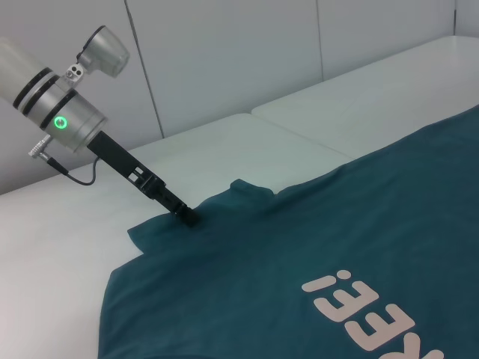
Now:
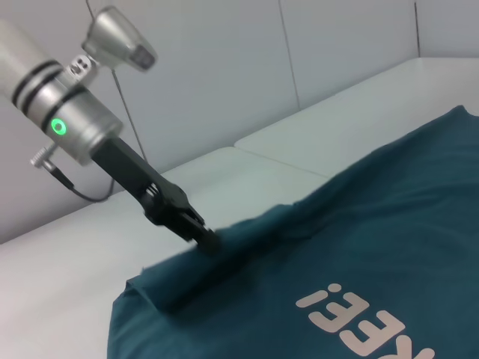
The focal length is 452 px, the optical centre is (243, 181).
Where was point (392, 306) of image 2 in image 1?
[403, 300]
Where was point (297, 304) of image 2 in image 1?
[303, 287]
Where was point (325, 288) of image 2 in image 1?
[334, 274]
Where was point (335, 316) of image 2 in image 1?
[342, 305]
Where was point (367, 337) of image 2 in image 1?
[374, 331]
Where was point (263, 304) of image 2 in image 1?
[268, 283]
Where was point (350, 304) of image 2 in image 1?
[359, 294]
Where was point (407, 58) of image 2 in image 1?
[441, 35]
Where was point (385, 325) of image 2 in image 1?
[393, 320]
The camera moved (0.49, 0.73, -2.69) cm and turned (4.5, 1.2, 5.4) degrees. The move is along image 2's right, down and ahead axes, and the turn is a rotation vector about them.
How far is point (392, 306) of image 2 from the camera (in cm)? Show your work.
Match in image 1: (403, 300)
Lens distortion: small
Corrected for the turn = (403, 300) rotated by (-4.5, -1.2, -5.4) degrees = (408, 322)
Disparity in x = 408 - 392 = 16 px
Pixels from centre = 408 - 243 = 165 px
Depth = (focal length · move right - pixels from centre · move ahead) / disparity = (452 · 0.49 - 165 · (-2.69)) / 16 = (221.48 - (-443.85)) / 16 = 665.33 / 16 = 41.6 cm
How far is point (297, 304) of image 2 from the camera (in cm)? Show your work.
Match in image 1: (303, 287)
Lens distortion: small
Corrected for the turn = (303, 287) rotated by (-4.5, -1.2, -5.4) degrees = (306, 319)
Disparity in y = 319 - 304 = 15 px
Pixels from centre = 319 - 181 = 138 px
Depth = (focal length · move down - pixels from centre · move ahead) / disparity = (452 · 0.73 - 138 · (-2.69)) / 15 = (329.96 - (-371.22)) / 15 = 701.18 / 15 = 46.7 cm
